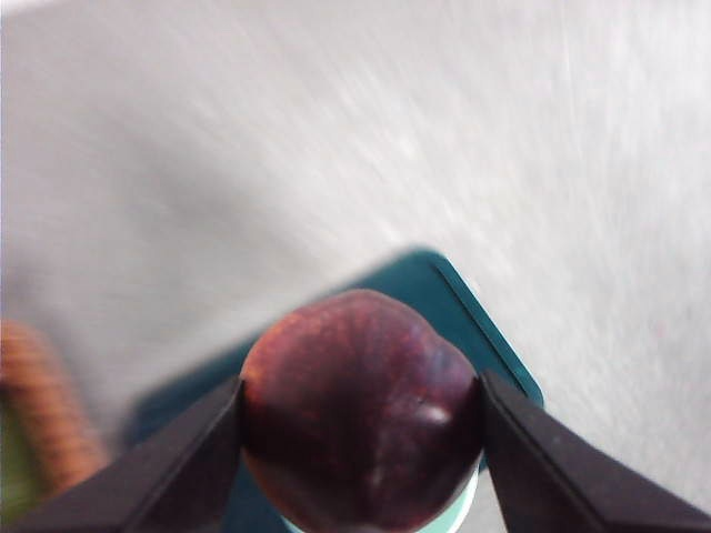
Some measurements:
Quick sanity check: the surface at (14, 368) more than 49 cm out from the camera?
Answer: No
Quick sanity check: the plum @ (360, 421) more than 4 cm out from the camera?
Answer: Yes
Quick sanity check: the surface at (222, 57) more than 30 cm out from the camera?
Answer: Yes
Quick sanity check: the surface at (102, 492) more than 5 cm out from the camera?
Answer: Yes
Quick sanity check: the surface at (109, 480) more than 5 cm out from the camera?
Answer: Yes
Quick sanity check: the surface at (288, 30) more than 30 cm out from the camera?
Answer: Yes
